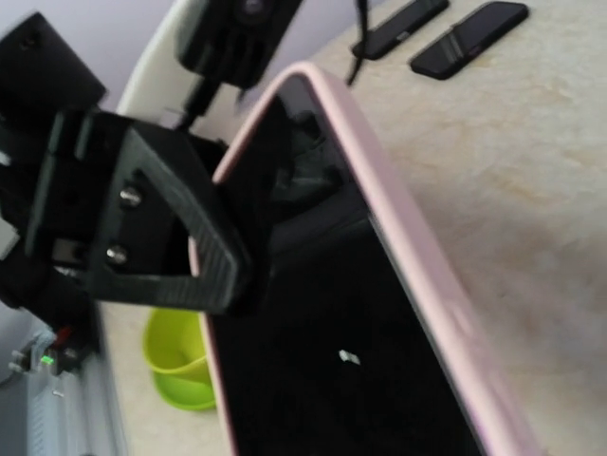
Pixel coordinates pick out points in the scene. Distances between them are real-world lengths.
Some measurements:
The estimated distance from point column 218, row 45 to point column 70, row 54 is 10 cm.
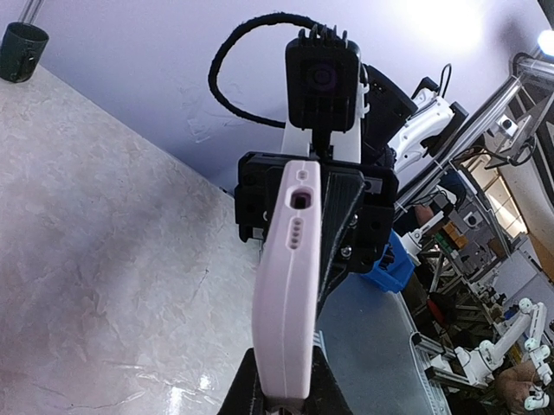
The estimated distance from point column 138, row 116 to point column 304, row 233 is 66 cm.
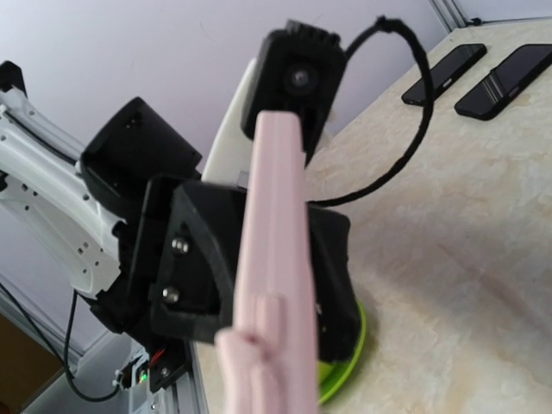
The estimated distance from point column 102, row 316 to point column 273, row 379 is 55 cm.
